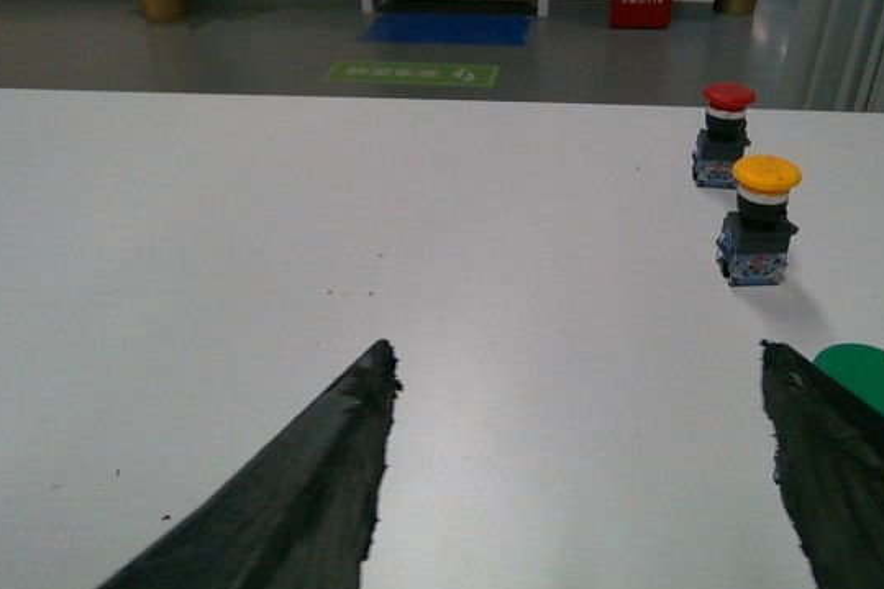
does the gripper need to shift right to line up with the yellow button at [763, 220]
Yes

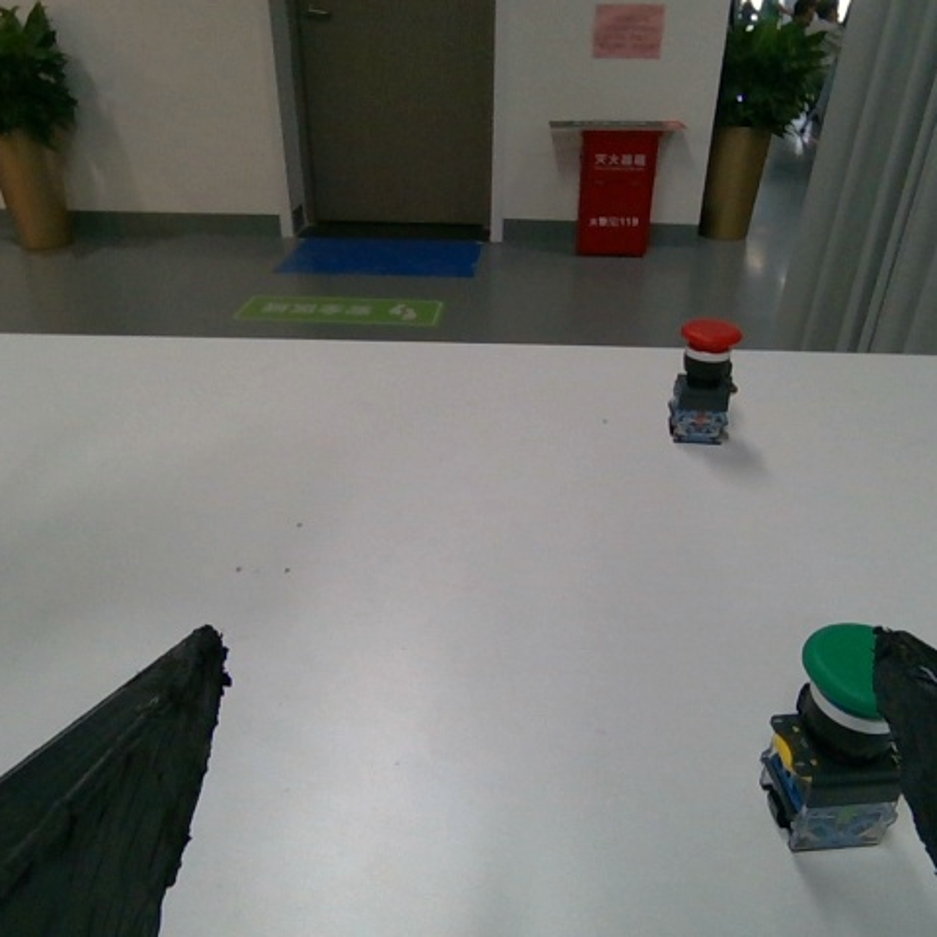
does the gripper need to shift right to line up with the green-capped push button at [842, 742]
Yes

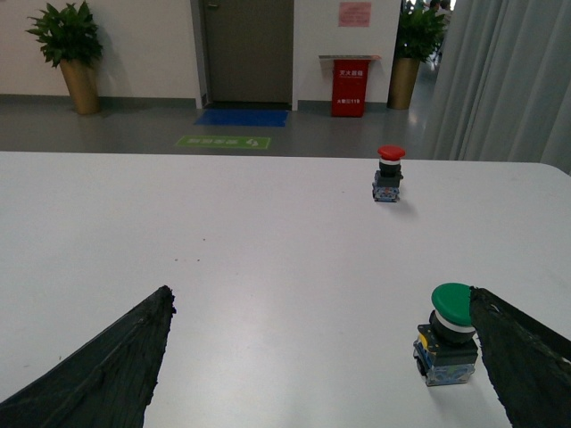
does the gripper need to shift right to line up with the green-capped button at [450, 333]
Yes

